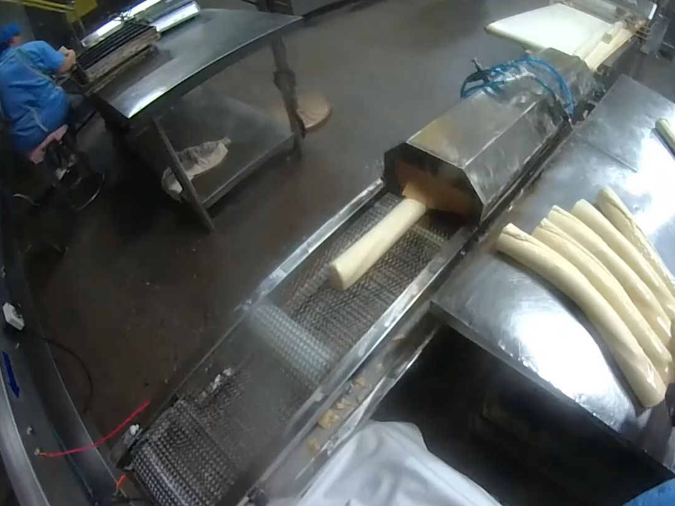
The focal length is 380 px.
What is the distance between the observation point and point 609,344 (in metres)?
0.455

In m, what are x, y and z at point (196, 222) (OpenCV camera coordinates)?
(-0.720, -0.169, 1.856)

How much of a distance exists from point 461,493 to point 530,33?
1.367 m

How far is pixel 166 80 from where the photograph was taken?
1.199 metres

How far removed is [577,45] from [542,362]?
111.4cm

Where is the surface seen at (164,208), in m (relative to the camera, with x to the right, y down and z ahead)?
(-0.926, -0.255, 1.885)

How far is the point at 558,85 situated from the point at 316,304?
29.18 inches

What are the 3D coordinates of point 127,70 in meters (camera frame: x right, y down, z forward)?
(-0.893, -0.765, 1.279)

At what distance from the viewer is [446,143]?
612 mm

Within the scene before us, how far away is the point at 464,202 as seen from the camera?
61.9cm

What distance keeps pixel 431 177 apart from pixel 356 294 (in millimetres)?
241

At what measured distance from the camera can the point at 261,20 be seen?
140.9 cm

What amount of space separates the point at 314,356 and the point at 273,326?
8.6 centimetres

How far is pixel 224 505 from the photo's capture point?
0.437 metres

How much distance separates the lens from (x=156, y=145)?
6.605 feet

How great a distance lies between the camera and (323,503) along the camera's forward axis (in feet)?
1.890

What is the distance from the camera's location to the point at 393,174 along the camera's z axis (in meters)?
0.701
